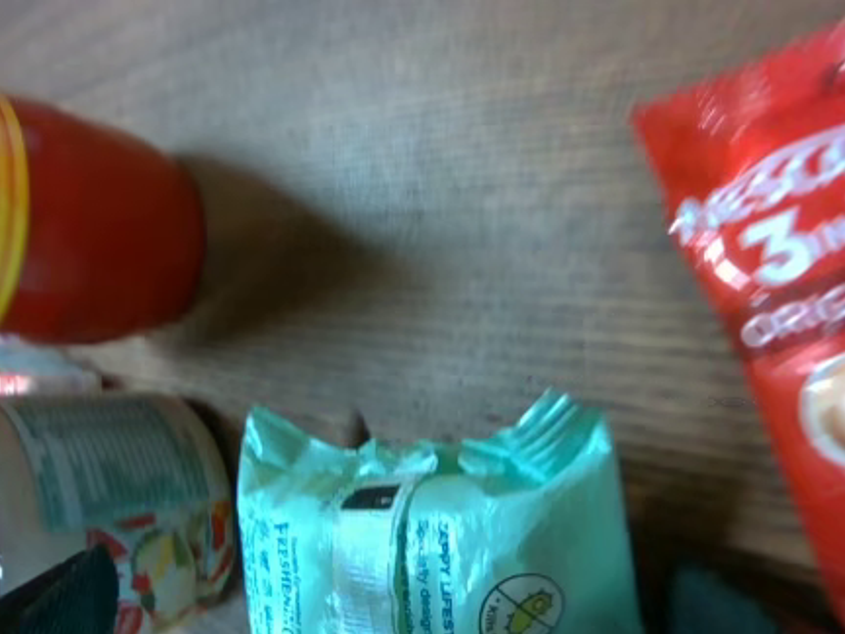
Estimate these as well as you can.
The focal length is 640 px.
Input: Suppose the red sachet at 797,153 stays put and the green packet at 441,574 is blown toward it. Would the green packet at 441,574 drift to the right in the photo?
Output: yes
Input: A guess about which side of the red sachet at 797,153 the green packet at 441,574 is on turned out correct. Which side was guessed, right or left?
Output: left
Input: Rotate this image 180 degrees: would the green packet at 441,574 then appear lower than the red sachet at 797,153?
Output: no
